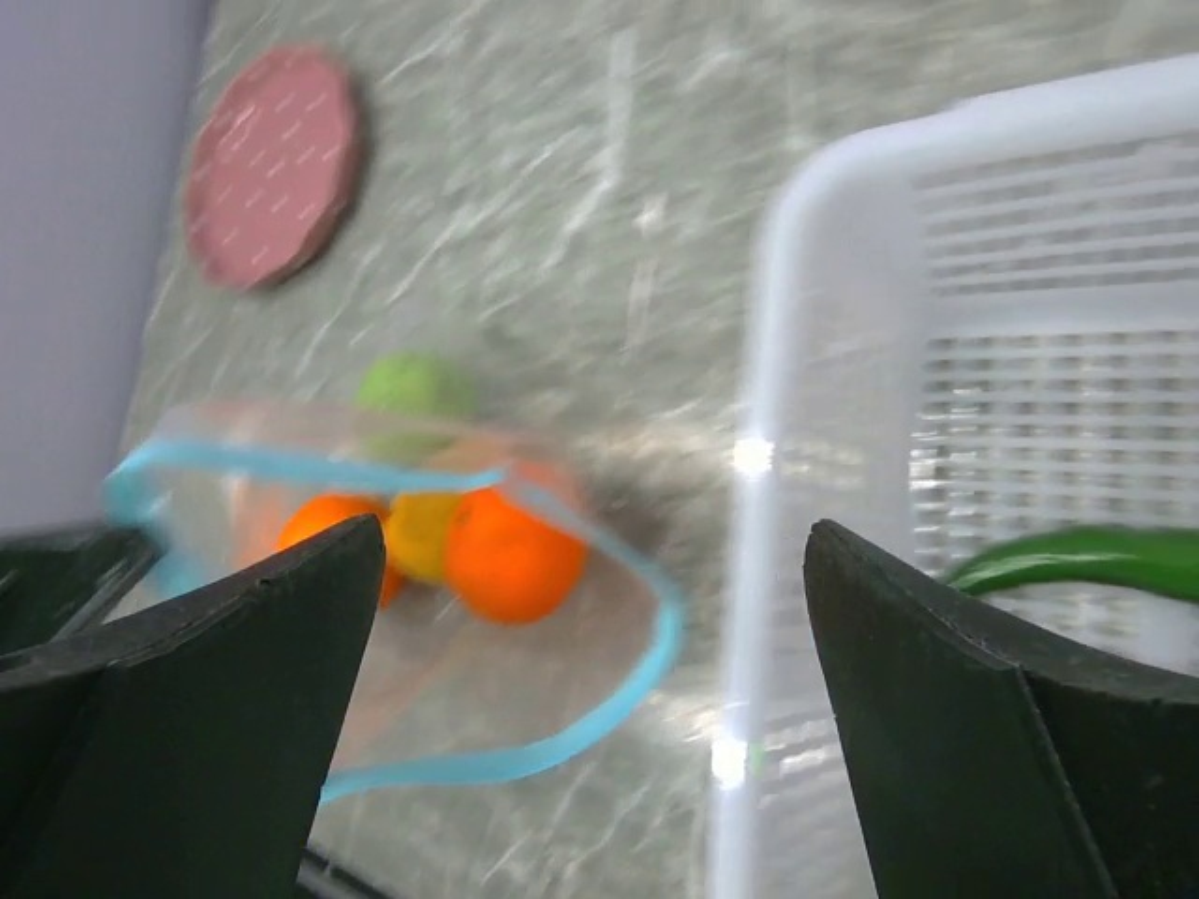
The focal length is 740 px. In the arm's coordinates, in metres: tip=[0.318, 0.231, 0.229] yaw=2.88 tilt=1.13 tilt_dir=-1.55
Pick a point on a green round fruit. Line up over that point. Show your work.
Green round fruit: at (418, 383)
Going straight down, the gripper lands at: (775, 552)
Gap right in the picture: about -0.218 m
Gap up in the picture: about 0.099 m
Picture right, in the arm's axes = (cos(yaw), sin(yaw)) = (cos(2.88), sin(2.88)) = (-0.966, 0.259)
Picture up, in the arm's axes = (-sin(yaw), cos(yaw)) = (-0.259, -0.966)
Move = gap right * picture right + gap up * picture up = -0.218 * (-0.966, 0.259) + 0.099 * (-0.259, -0.966) = (0.185, -0.152) m
New position = tip + move = (0.318, 0.231) + (0.185, -0.152) = (0.503, 0.079) m
Distance to move = sqrt(0.185^2 + (-0.152)^2) = 0.239 m
Lined up before the move (within 0.02 m)? 0.239 >= 0.02, so no
